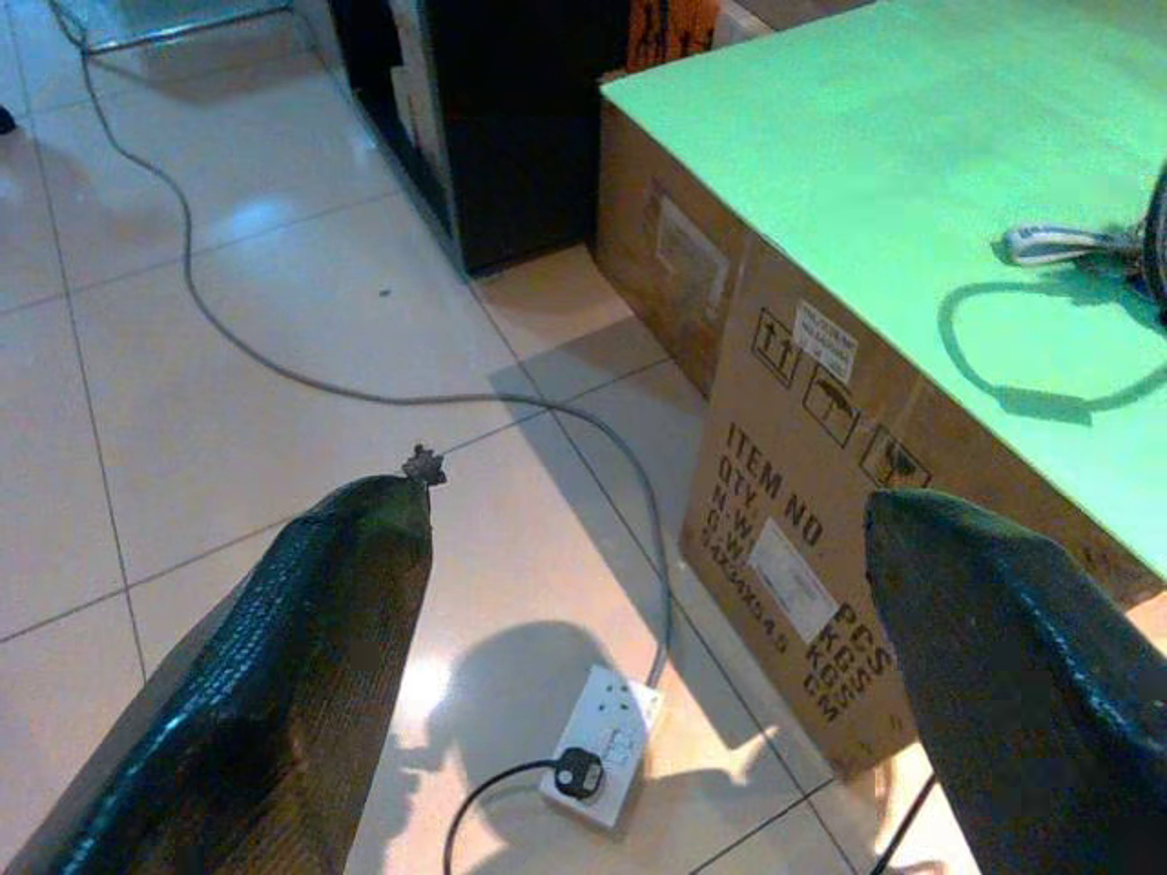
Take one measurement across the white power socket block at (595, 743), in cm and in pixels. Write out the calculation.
True span ≈ 7.7 cm
Edges: (566, 730), (641, 763)
Span in the image = √((641 − 566)² + (763 − 730)²) = 82 px
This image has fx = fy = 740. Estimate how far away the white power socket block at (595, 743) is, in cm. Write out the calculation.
Depth = focal length × true span ÷ span in the image = 740 × 7.7 ÷ 82 = 69.5 cm
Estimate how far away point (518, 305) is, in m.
1.047
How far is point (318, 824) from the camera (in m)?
0.067
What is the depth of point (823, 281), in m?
0.341
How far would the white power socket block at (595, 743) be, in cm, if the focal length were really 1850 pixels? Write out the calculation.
Depth = focal length × true span ÷ span in the image = 1850 × 7.7 ÷ 82 = 173.7 cm
